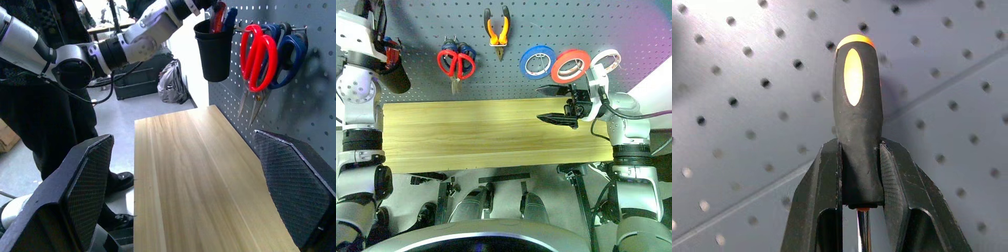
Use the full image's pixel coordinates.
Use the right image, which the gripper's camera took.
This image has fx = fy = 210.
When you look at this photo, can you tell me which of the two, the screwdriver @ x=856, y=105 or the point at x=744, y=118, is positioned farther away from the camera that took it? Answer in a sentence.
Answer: Of the screwdriver @ x=856, y=105 and the point at x=744, y=118, the more distant from the viewpoint is the point at x=744, y=118.
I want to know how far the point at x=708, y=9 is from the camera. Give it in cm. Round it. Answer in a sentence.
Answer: The distance between the lens and the point at x=708, y=9 is 15 centimeters.
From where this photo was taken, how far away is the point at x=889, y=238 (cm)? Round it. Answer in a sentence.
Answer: The point at x=889, y=238 lies at roughly 7 centimeters from the camera.
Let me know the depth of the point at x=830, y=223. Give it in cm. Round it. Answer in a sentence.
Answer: In this image, the depth of the point at x=830, y=223 is roughly 6 centimeters.
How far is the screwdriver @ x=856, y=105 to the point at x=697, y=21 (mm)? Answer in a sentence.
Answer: The 3D distance between the screwdriver @ x=856, y=105 and the point at x=697, y=21 comes to 149 millimeters.
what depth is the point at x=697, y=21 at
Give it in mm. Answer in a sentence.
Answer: The point at x=697, y=21 appears at a camera distance of 153 millimeters.
